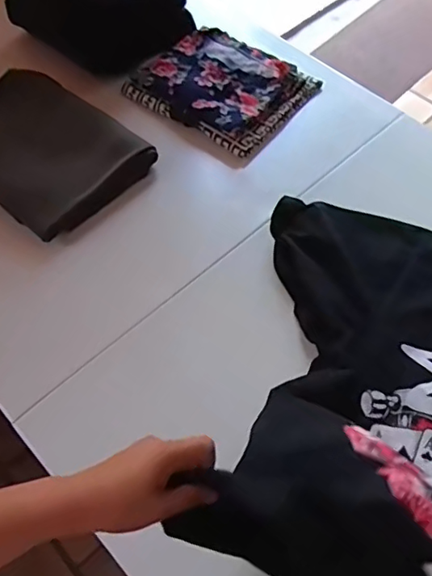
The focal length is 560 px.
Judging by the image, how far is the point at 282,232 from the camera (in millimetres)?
755

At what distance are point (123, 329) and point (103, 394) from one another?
88 mm

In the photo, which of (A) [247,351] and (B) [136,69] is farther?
(B) [136,69]

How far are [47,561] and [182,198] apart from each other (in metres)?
0.919

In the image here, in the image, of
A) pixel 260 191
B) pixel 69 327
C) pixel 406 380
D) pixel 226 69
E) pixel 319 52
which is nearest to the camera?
pixel 406 380

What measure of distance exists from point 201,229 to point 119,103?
0.987ft

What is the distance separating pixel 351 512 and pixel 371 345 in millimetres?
269

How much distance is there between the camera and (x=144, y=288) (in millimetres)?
748

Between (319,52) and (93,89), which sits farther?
(319,52)

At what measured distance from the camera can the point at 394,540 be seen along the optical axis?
425 millimetres

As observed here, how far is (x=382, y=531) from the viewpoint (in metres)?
0.429

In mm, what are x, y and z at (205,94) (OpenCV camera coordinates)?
(-16, -307, 886)

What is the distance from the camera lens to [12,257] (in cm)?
85.7

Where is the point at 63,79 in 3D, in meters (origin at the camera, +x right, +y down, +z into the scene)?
(-0.271, -0.371, 1.003)

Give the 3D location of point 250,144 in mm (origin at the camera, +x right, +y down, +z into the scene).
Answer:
(54, -224, 868)

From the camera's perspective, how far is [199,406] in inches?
30.10

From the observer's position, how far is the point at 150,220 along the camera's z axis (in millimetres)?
808

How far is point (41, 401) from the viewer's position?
668 millimetres

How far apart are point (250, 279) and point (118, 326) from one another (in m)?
0.192

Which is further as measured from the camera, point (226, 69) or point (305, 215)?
point (226, 69)

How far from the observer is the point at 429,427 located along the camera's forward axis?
2.035 feet

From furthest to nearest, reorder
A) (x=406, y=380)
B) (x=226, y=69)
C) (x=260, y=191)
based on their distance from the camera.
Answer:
(x=226, y=69), (x=260, y=191), (x=406, y=380)

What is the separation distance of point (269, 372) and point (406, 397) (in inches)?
8.01
